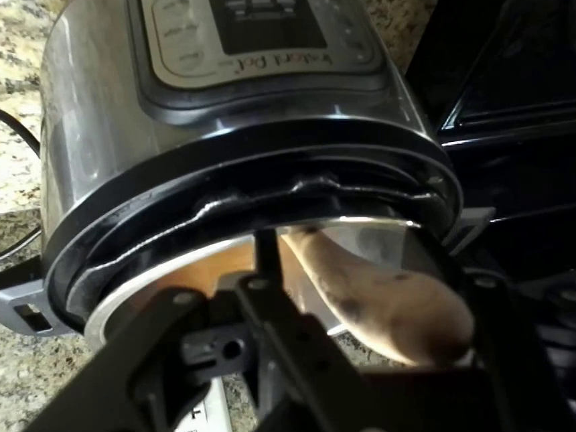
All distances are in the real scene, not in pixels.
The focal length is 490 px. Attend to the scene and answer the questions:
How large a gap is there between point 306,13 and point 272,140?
6.8 cm

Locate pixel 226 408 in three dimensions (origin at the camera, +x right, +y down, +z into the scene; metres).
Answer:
(-0.052, 0.161, 0.411)

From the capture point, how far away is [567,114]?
1.545ft

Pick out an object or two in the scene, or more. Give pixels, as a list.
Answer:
- wooden spoon [386, 305]

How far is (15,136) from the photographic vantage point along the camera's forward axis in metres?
0.397

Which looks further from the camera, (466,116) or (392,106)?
(466,116)

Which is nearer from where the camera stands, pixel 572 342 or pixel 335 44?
pixel 572 342

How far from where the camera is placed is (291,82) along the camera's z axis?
0.637ft

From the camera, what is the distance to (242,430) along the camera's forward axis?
1.336 feet

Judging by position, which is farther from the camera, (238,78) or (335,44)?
(335,44)

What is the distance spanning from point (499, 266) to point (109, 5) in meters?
0.330

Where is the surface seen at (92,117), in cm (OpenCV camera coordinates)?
(-9.1, -4.6, 22.3)

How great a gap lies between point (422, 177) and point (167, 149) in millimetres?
121

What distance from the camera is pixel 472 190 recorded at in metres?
0.442

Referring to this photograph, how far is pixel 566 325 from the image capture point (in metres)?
0.119

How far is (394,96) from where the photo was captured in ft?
0.737

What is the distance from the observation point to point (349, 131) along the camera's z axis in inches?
7.88

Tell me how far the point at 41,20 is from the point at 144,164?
196 mm
